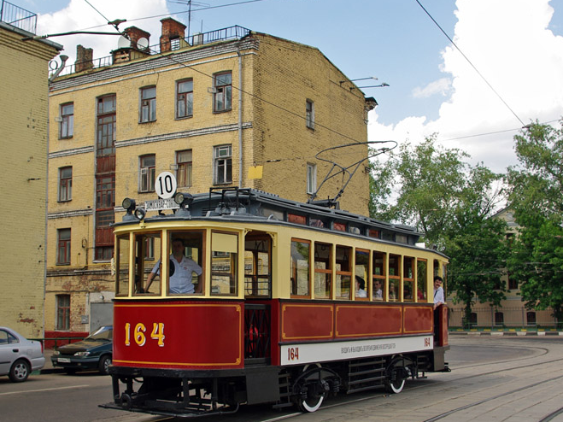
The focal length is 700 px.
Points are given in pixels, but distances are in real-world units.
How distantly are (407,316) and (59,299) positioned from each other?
24.0m

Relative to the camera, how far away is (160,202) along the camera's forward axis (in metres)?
10.0

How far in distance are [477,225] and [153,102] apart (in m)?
32.3

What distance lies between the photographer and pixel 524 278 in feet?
174

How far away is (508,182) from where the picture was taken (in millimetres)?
53997

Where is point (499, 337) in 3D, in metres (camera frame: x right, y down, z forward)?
(14.18, 8.21, 45.99)

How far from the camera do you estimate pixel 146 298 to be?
9.44m

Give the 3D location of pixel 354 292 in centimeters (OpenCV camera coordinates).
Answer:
(126, 140, 1203)

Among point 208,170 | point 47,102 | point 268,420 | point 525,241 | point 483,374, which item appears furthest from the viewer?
point 525,241

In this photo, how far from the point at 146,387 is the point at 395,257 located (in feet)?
19.5

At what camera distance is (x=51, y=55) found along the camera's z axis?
881 inches

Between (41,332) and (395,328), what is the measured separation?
41.1ft

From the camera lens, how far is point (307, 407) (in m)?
10.8

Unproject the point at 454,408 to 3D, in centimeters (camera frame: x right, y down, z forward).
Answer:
(276, 316, 1125)

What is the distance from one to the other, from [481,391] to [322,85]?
74.1 ft

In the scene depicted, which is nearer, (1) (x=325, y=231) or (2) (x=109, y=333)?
(1) (x=325, y=231)

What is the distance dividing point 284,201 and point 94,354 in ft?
34.8

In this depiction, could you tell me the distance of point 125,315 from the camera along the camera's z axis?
9635mm

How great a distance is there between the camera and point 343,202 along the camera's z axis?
3531 cm

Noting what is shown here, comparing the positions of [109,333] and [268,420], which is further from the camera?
[109,333]

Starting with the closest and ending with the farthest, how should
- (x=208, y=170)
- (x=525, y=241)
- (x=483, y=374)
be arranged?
(x=483, y=374)
(x=208, y=170)
(x=525, y=241)

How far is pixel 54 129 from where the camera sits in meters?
35.6

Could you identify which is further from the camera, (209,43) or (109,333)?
(209,43)
